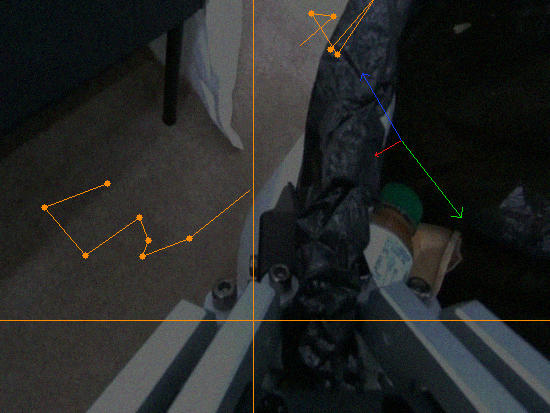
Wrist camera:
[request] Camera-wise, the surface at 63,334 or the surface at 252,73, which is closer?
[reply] the surface at 63,334
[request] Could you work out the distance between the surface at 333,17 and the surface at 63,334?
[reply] About 1.008 m, straight-line.
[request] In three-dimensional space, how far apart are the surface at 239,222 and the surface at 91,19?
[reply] approx 0.320 m
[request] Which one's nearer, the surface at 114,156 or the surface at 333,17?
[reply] The surface at 114,156 is in front.
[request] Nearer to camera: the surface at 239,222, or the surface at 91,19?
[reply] The surface at 91,19 sits closer.
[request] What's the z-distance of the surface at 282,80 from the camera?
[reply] Around 0.749 m.
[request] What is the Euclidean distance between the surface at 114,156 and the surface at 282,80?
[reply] I get 0.443 m.
